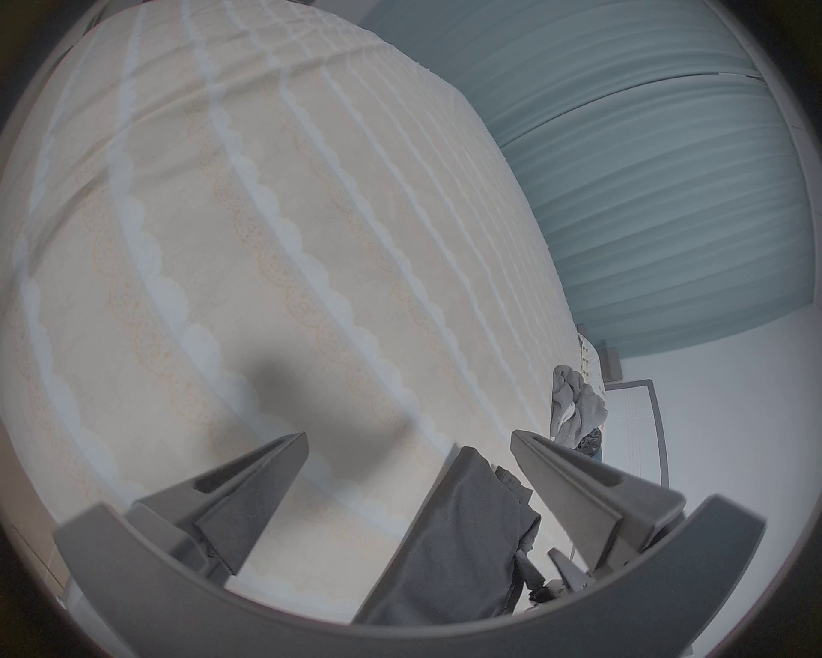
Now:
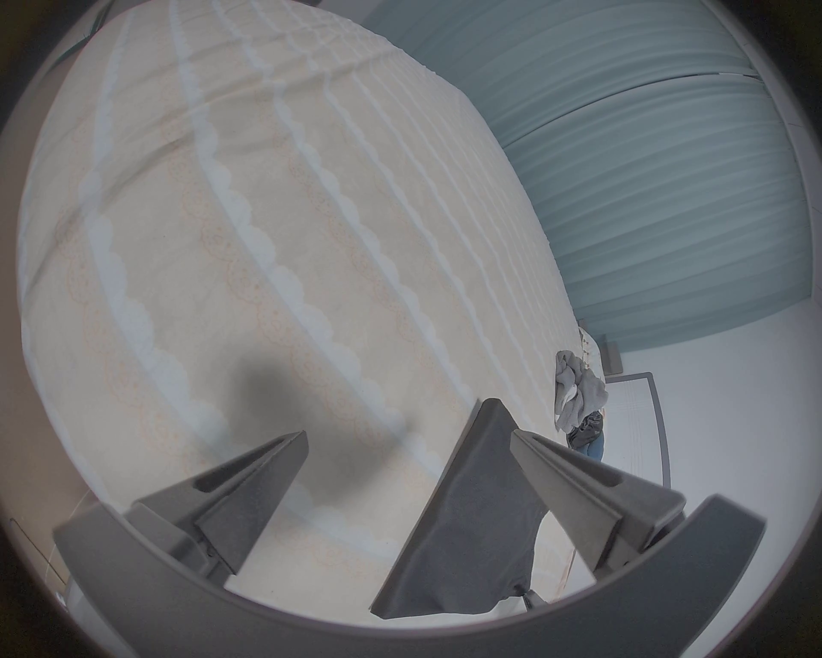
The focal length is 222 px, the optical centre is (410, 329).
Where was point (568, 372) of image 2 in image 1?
[566, 389]
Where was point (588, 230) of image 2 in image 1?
[588, 234]
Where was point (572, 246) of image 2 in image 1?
[572, 249]
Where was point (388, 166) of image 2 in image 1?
[351, 173]
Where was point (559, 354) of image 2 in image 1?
[557, 369]
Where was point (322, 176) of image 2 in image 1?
[256, 195]
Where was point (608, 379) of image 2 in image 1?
[607, 387]
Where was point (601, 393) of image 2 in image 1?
[600, 412]
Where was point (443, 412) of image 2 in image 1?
[410, 471]
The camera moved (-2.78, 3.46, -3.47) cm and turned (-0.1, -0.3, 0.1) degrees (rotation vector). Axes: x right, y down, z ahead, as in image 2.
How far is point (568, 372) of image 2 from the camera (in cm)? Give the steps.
In image 1: (566, 389)
Lens distortion: too large to triangulate
Depth by eye ~ 49.8 cm
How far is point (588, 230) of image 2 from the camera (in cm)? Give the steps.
In image 1: (588, 234)
Lens distortion: too large to triangulate
Depth by eye ~ 105.8 cm
